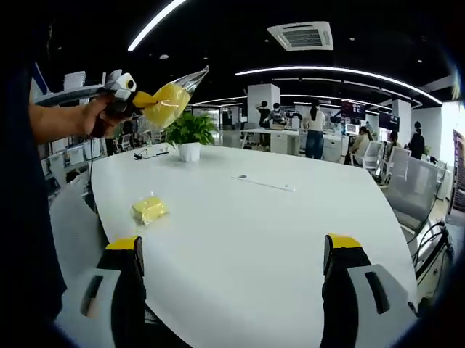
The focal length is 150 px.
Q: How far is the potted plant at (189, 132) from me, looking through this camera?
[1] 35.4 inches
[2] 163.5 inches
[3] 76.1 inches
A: 1
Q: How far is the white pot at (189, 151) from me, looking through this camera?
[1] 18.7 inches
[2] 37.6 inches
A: 2
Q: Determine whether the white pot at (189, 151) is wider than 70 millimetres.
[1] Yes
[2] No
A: 1
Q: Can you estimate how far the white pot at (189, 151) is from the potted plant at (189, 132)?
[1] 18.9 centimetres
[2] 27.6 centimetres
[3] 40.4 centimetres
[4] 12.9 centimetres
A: 4
